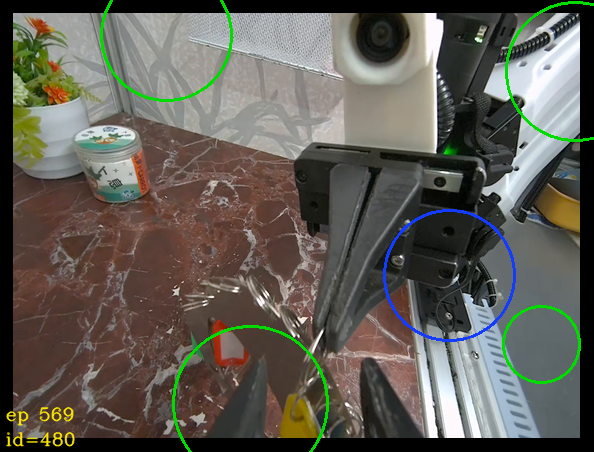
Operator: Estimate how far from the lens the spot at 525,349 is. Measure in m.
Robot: It's about 0.344 m away.
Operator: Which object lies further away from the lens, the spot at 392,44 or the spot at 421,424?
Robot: Probably the spot at 421,424.
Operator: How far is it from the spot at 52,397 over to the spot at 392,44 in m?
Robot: Best guess: 0.363 m.
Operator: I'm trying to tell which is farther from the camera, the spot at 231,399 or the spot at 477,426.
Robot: It's the spot at 477,426.
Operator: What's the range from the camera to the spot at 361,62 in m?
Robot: That's 0.110 m.
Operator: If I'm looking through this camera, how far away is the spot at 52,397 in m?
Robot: Approximately 0.252 m.
